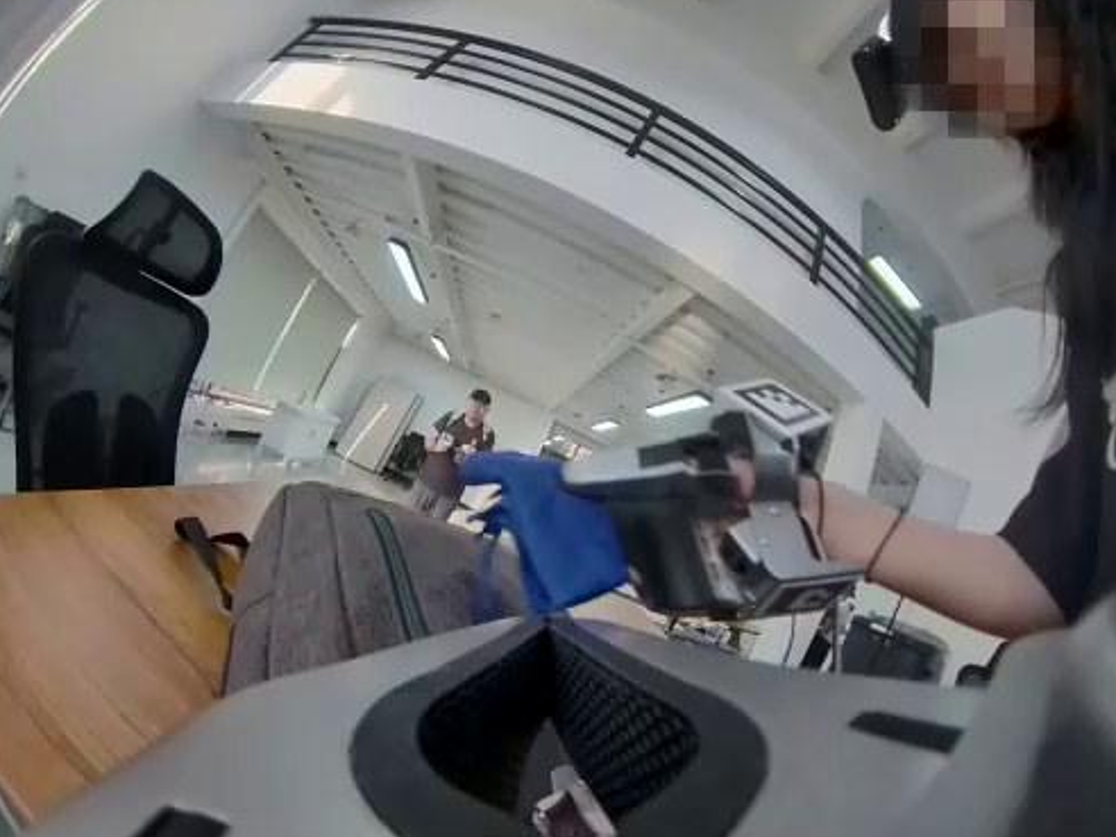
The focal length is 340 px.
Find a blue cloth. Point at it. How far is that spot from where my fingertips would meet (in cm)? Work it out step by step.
Where the fingertips would meet: at (566, 604), depth ≈ 11.0 cm
Blue cloth: at (570, 554), depth ≈ 19.7 cm
Forward = object depth - fingertip depth = 19.7 - 11.0 = 8.7 cm
Right of the fingertips ≈ 0.8 cm
Down from the fingertips ≈ 1.1 cm
Distance = √(forward² + right² + down²) = √(8.7² + 0.8² + 1.1²) = 8.8 cm
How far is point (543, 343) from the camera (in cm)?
412.1
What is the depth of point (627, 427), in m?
4.560
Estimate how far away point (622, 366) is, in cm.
378.9
